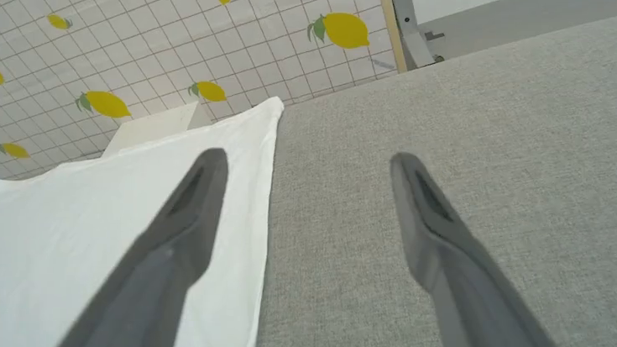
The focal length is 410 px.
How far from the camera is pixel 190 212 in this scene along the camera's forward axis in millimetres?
85

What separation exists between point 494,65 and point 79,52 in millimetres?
874

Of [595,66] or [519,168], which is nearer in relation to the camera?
[519,168]

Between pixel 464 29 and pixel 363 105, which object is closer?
pixel 363 105

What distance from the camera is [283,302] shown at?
0.228 meters

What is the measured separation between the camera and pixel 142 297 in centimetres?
6.9

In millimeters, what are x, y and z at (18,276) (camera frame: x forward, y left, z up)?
(323, 228, -81)

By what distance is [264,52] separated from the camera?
0.862 metres

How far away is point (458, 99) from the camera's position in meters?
0.311

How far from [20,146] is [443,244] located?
128.0cm

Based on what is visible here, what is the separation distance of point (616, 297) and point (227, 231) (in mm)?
210

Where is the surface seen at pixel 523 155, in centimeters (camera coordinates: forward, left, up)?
(24.5, -12.6, 1.1)

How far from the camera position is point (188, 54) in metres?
0.871

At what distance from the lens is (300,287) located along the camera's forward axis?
0.231m

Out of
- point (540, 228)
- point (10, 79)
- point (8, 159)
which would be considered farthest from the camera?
point (8, 159)

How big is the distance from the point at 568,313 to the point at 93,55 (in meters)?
0.968

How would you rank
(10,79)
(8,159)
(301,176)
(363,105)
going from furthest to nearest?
(8,159) > (10,79) > (363,105) > (301,176)

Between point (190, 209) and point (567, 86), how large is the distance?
0.941 feet

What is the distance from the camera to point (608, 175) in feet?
0.714

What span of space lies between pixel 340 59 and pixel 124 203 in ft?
2.057

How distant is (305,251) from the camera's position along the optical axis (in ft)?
0.812

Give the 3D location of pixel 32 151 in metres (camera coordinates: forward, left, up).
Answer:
(1.088, 0.752, 0.057)

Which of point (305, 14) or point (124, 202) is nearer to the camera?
point (124, 202)
